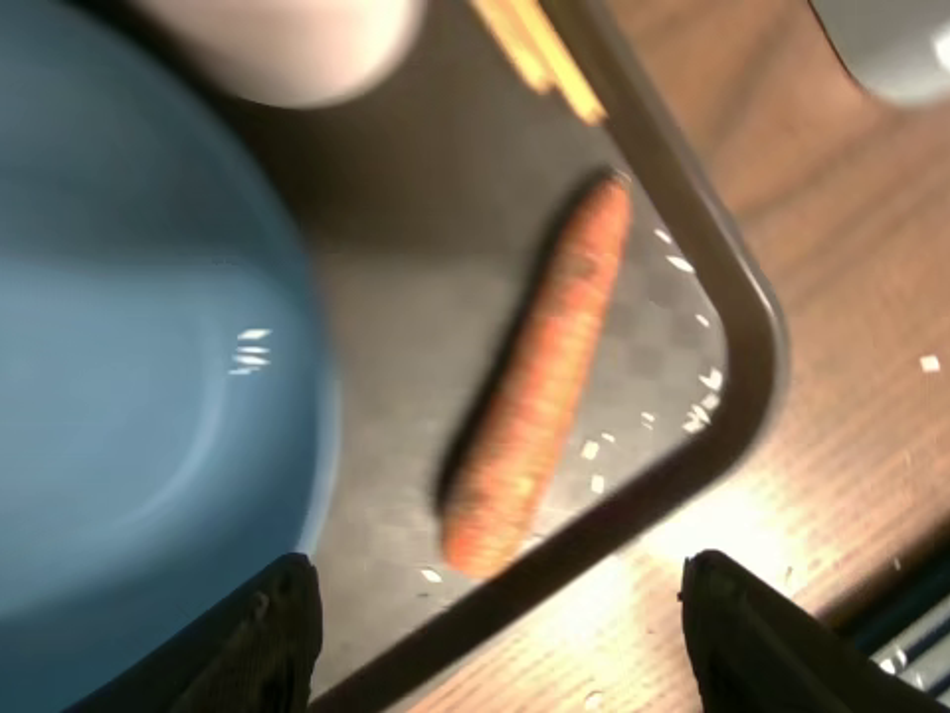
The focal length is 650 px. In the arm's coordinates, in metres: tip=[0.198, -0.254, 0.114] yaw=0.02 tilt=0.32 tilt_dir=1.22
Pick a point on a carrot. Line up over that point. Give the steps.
Carrot: at (519, 438)
Spot straight below the gripper: (449, 403)
Gap right in the picture ≈ 0.020 m
Gap up in the picture ≈ -0.006 m
Picture right, in the arm's axes = (cos(yaw), sin(yaw)) = (cos(0.02), sin(0.02)) = (1.000, 0.020)
Picture up, in the arm's axes = (-sin(yaw), cos(yaw)) = (-0.020, 1.000)
Move = gap right * picture right + gap up * picture up = 0.020 * (1.000, 0.020) + (-0.006) * (-0.020, 1.000) = (0.020, -0.006) m
Target = tip + move = (0.198, -0.254) + (0.020, -0.006) = (0.218, -0.260) m
Length of the move = sqrt(0.020^2 + (-0.006)^2) = 0.021 m
Already lined up (within 0.02 m)? 0.021 >= 0.02, so no
